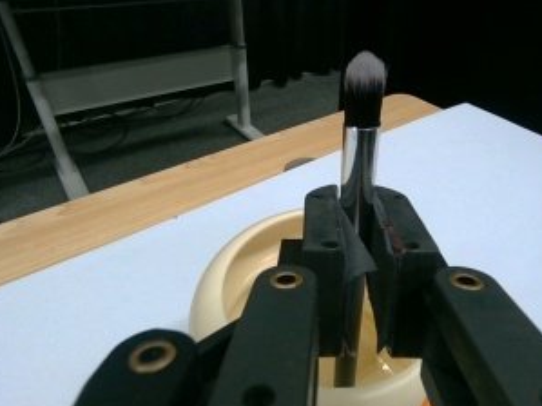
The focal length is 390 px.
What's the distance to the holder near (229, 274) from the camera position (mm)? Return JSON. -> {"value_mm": 149}
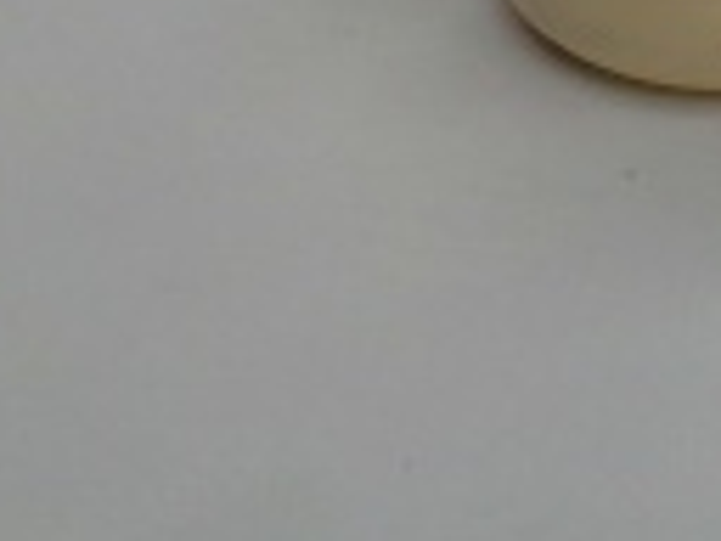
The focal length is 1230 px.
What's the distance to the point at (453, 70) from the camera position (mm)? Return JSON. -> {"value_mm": 305}
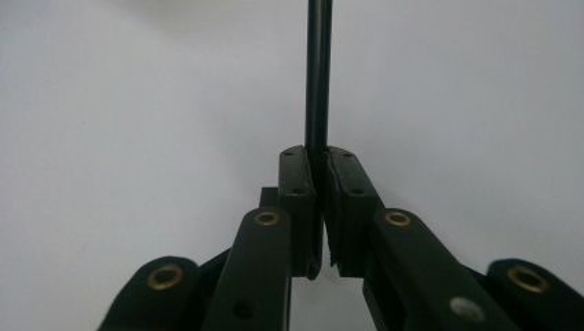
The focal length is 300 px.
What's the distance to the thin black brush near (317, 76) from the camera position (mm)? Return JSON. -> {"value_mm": 82}
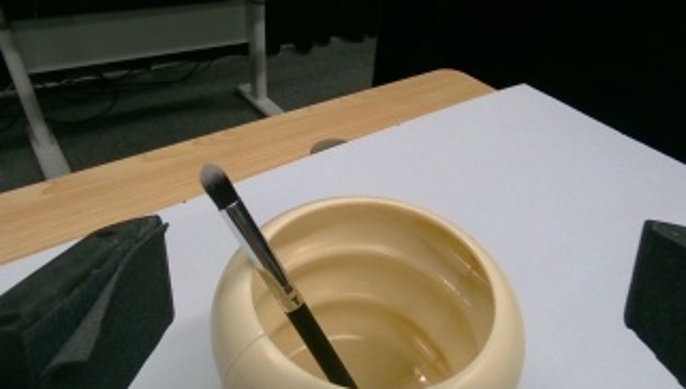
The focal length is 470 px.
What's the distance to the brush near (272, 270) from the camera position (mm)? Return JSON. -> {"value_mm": 129}
